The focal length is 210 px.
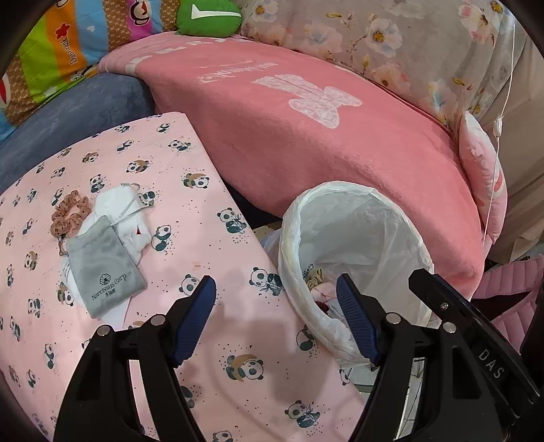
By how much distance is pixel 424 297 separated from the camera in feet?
0.36

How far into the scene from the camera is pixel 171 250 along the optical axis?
0.20 metres

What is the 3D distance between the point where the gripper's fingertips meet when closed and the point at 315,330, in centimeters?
8.5

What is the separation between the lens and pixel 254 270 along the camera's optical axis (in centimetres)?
21.0

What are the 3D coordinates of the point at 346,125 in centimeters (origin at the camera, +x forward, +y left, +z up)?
(36.1, -13.6, 18.9)

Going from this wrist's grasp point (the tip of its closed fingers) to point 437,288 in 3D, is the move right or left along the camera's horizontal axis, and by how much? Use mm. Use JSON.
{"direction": "right", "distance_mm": 105}

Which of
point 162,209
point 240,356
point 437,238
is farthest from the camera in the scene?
point 437,238

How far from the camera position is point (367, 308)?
8.3 cm

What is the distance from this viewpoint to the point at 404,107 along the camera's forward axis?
59.8 cm

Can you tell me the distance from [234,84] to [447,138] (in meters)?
0.81

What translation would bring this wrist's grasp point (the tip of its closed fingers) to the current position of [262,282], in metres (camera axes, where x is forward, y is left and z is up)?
(0.074, 0.014, -0.025)

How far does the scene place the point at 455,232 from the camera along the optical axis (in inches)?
11.69

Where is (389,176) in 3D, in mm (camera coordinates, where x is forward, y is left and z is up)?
(312, -191, 79)

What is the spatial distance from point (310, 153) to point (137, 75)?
601 millimetres

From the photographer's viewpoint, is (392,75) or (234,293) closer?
(234,293)

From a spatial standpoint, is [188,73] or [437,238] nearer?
[437,238]

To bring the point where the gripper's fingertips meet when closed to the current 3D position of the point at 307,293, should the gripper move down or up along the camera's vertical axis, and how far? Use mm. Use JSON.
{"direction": "down", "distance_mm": 32}

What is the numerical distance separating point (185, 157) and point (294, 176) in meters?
0.20

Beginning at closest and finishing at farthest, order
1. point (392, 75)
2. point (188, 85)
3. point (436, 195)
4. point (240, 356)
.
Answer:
point (240, 356) < point (436, 195) < point (188, 85) < point (392, 75)

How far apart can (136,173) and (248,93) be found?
0.824 feet

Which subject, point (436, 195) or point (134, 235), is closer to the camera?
point (134, 235)

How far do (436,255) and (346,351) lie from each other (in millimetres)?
293

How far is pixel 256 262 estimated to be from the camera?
0.22m

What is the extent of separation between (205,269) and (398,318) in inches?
6.99

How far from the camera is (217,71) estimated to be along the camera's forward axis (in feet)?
1.24

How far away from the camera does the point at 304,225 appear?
1.089ft

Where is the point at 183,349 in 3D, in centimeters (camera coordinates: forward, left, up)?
(6.7, 3.8, -5.1)
